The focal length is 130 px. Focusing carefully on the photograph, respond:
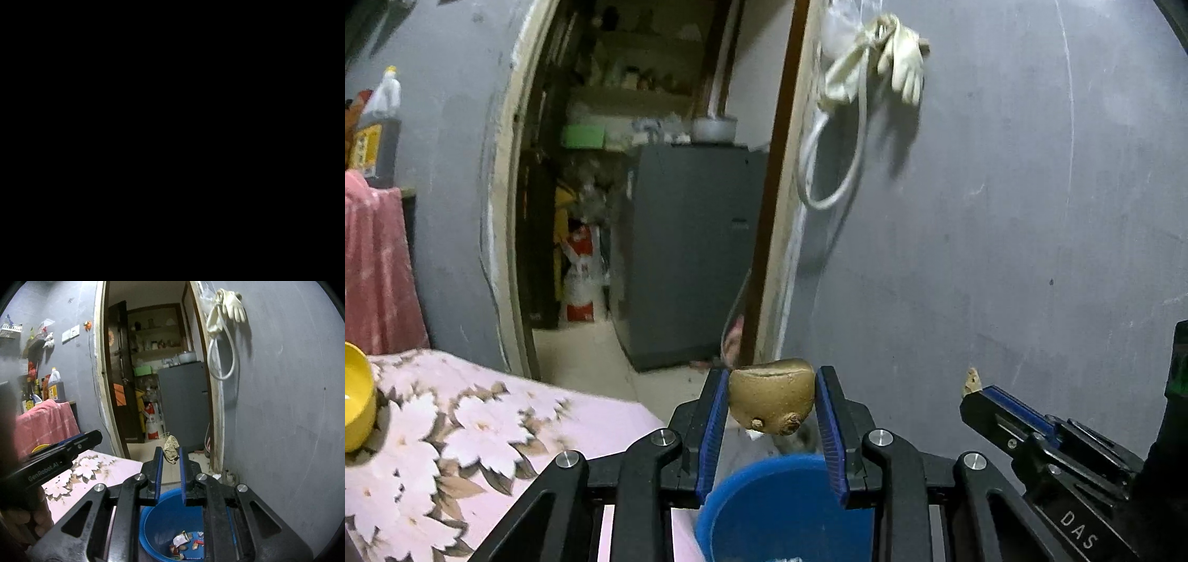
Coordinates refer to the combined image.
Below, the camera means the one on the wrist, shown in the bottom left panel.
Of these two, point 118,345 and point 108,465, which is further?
point 118,345

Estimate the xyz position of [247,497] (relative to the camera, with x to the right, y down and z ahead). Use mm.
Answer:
(42, 43, 54)

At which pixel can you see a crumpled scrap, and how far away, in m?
(171,449), 0.126 m

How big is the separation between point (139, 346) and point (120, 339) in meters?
0.466

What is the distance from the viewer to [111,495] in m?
0.064

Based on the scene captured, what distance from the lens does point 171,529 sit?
1.225 feet

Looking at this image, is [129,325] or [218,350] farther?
[129,325]

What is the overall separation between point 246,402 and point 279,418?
266 millimetres

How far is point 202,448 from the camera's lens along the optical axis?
4.260 feet

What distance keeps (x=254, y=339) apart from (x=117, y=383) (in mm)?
1499

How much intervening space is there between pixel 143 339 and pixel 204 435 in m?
1.677

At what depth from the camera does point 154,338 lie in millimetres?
1803

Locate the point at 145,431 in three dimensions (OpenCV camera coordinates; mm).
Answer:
(-329, 174, 1774)

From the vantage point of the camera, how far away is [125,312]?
1.282 m

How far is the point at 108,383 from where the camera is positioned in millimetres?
788

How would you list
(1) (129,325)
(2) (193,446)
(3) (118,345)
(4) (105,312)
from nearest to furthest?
(4) (105,312)
(2) (193,446)
(3) (118,345)
(1) (129,325)

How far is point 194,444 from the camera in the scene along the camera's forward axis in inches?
50.40

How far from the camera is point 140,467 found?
427 mm
